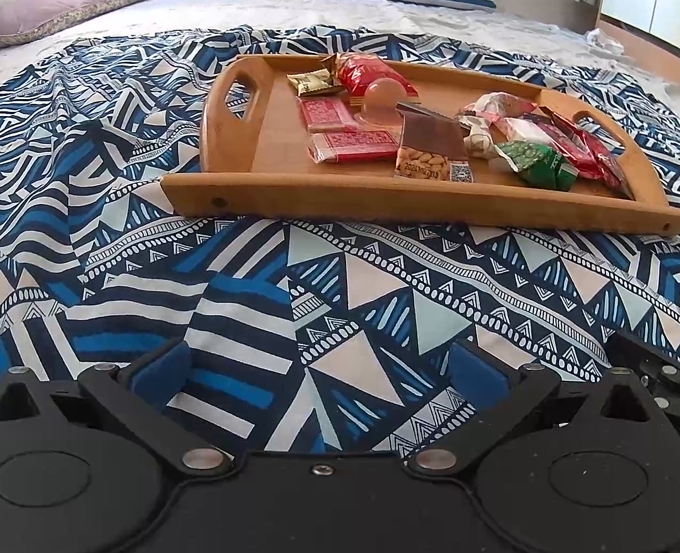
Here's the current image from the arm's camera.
Of the spot at pixel (642, 96) and the spot at pixel (485, 269), the camera is farther from the spot at pixel (642, 96).
In this photo, of the spot at pixel (439, 351) and the spot at pixel (124, 19), the one closer to the camera is the spot at pixel (439, 351).
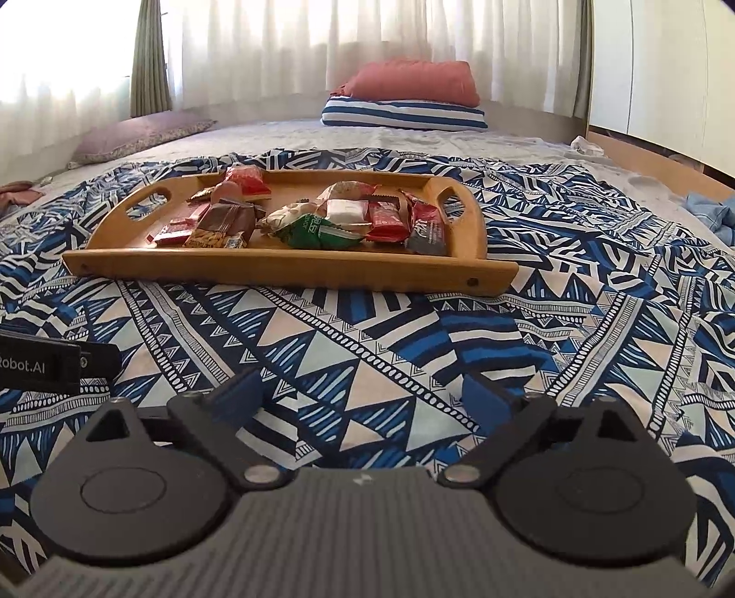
Of the spot at pixel (526, 281) and the spot at pixel (138, 109), the camera is farther from the spot at pixel (138, 109).
In this photo, of the spot at pixel (486, 569) and the spot at pixel (431, 432), the one closer to the camera is the spot at pixel (486, 569).
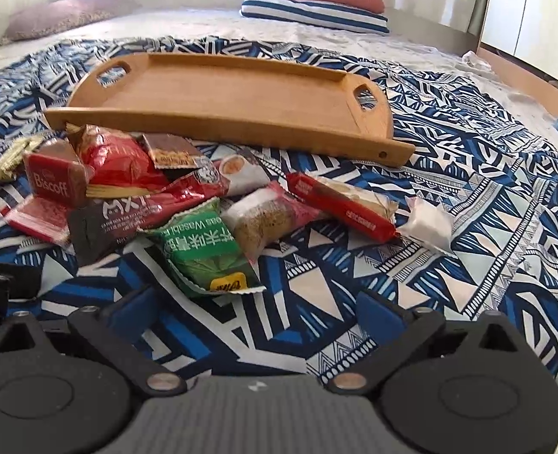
Of the spot at pixel (488, 196) and the spot at pixel (367, 80), the camera is farther from the spot at pixel (367, 80).
In this photo, of the spot at pixel (303, 303) and the spot at pixel (163, 132), the one closer to the camera is the spot at pixel (303, 303).
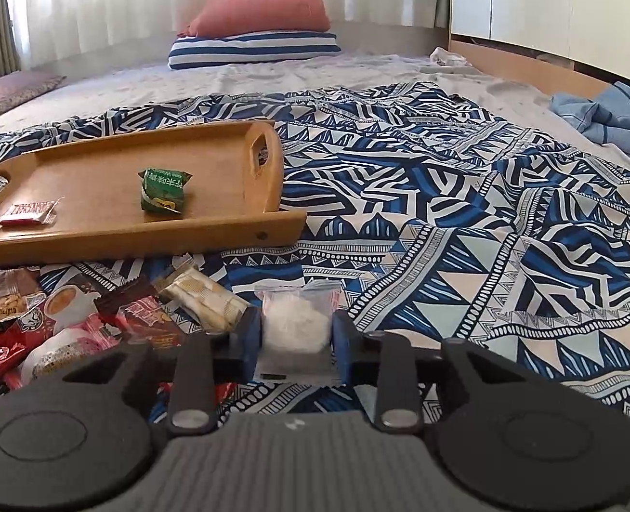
Of the spot at pixel (297, 407) and the spot at pixel (28, 455), the camera is farther from the spot at pixel (297, 407).
In this photo, of the spot at pixel (183, 160) and the spot at pixel (182, 202), the one closer to the camera is the spot at pixel (182, 202).
